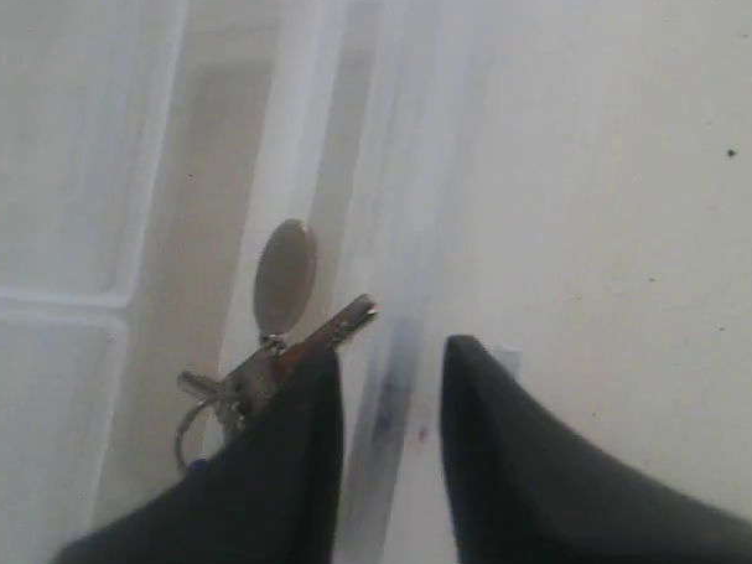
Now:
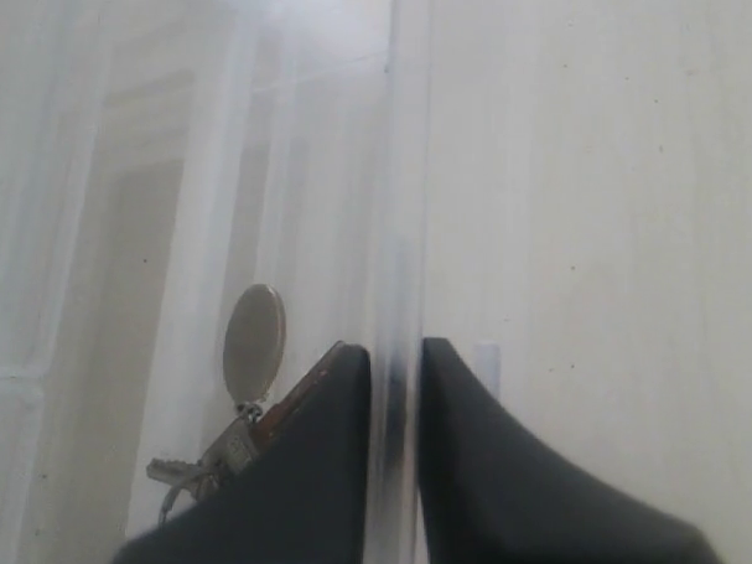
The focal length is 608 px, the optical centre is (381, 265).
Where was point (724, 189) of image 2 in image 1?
out of view
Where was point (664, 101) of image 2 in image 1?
out of view
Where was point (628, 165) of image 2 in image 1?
out of view
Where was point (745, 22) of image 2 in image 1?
out of view
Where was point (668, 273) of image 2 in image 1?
out of view
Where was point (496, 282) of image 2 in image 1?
[732, 289]
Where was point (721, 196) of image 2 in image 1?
out of view
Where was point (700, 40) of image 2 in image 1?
out of view
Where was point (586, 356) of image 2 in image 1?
out of view
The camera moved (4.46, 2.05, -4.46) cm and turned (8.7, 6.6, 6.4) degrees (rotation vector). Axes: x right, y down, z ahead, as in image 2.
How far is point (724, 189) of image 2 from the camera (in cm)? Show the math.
Match in image 1: out of view, so can't triangulate
Depth by eye ~ 21.1 cm
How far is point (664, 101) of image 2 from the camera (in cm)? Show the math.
Match in image 1: out of view, so can't triangulate
Depth by eye ~ 23.0 cm
